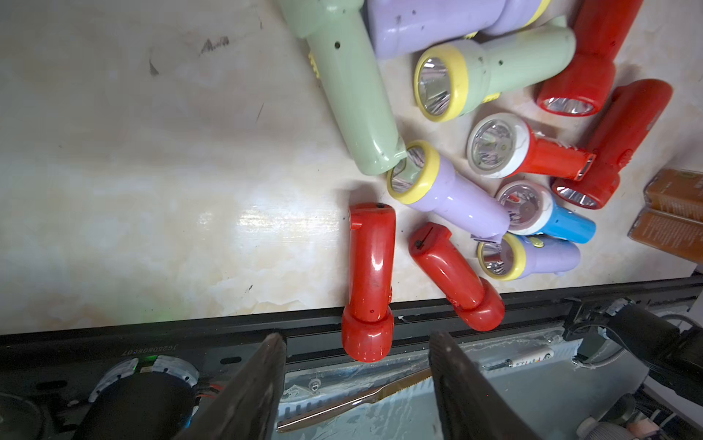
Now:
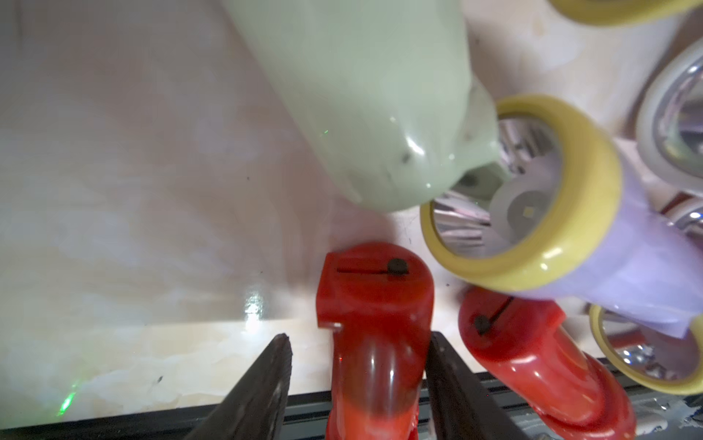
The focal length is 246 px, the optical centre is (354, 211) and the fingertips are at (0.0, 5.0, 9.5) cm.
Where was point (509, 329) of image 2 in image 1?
[429, 243]
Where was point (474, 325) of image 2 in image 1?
[415, 245]
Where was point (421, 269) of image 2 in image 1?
[389, 206]
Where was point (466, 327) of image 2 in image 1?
[412, 248]
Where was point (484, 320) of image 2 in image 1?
[419, 242]
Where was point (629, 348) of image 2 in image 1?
[492, 262]
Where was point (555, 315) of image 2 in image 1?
[448, 233]
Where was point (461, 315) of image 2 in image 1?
[409, 243]
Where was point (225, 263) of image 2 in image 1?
[302, 211]
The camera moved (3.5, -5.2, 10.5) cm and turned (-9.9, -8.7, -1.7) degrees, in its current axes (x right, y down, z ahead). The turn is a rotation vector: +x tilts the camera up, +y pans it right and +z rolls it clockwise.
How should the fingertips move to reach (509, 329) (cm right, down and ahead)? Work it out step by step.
Same point in image 1: (429, 243)
Lens distortion: small
Corrected for the turn = (429, 243) rotated by (9.9, 8.7, 1.7) degrees = (471, 204)
Parallax in y = 204 − 329 = -125 px
Pixels from centre = 204 − 211 = -7 px
Depth = (focal length × move down − pixels from centre × move ahead) / parallax = (246 × (-5.2) − (-7) × 10.5) / (-125) = (-1279.2 − (-73.5)) / (-125) = -1205.7 / (-125) = 9.6 cm
Right of the camera ≈ 6.0 cm
Down from the camera ≈ 4.3 cm
Offset = (right, down, depth) − fingertips = (6.0, 4.3, 9.6) − (0.0, 5.0, 9.5) = (6.0, -0.7, 0.1) cm
Would closing now pinch that exact spot? no
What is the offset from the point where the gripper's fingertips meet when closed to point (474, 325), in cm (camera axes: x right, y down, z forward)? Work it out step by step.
Same point in image 1: (415, 245)
Lens distortion: small
Corrected for the turn = (415, 245) rotated by (9.9, 8.7, 1.7) degrees = (455, 205)
Parallax in y = 205 − 325 = -120 px
Pixels from centre = 205 − 211 = -6 px
Depth = (focal length × move down − pixels from centre × move ahead) / parallax = (246 × (-5.2) − (-6) × 10.5) / (-120) = (-1279.2 − (-63)) / (-120) = -1216.2 / (-120) = 10.1 cm
Right of the camera ≈ 5.0 cm
Down from the camera ≈ 4.4 cm
Offset = (right, down, depth) − fingertips = (5.0, 4.4, 10.1) − (0.0, 5.0, 9.5) = (5.0, -0.6, 0.6) cm
Would closing now pinch that exact spot? maybe
